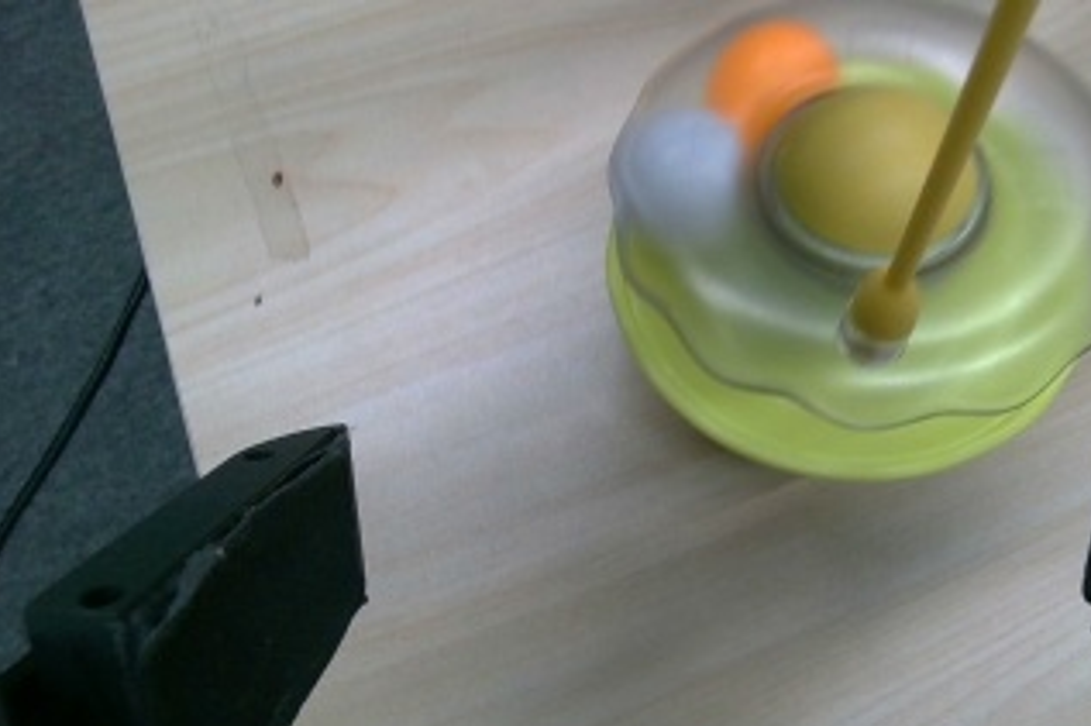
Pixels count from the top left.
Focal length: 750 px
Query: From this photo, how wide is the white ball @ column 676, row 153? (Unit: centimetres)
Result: 2.1 centimetres
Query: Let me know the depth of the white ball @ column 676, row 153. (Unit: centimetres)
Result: 12.6 centimetres
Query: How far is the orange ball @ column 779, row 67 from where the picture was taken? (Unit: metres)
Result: 0.131 metres
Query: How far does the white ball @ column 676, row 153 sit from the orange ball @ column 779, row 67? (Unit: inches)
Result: 1.0 inches
